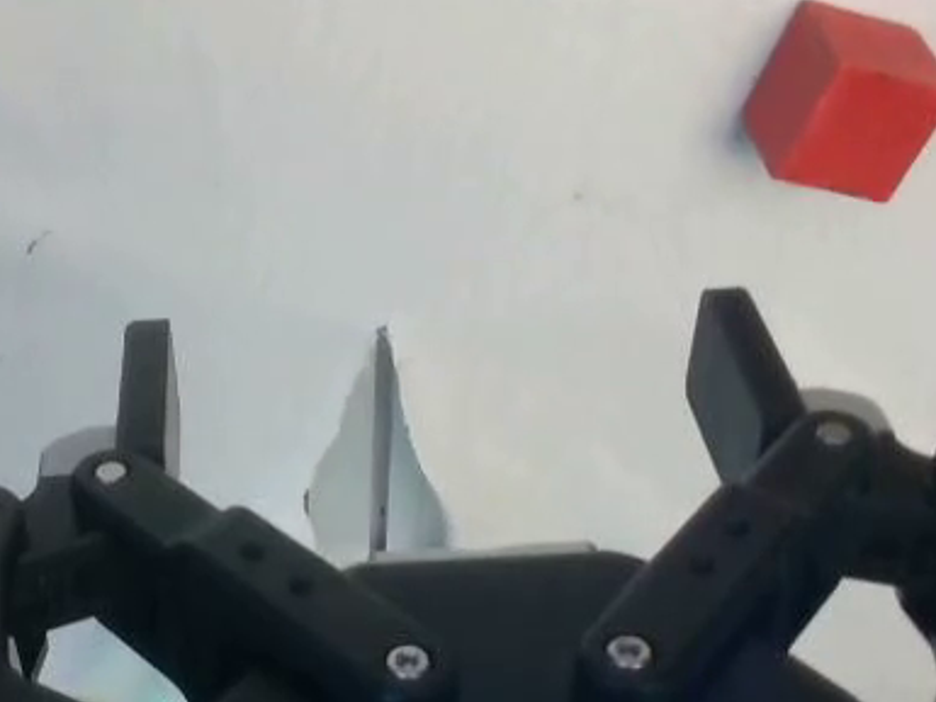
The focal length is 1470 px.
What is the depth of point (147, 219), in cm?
61.4
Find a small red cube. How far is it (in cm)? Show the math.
Location: (852, 93)
Opposite edges: (806, 184), (890, 22)
Size in the image = sqrt((890 - 806)^2 + (184 - 22)^2) = 182 px
Real size ≈ 6.8 cm
Depth = focal length * real size / size in the image = 1470 * 6.8 / 182 = 54.9 cm
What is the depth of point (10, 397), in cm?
67.9
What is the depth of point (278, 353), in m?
0.666
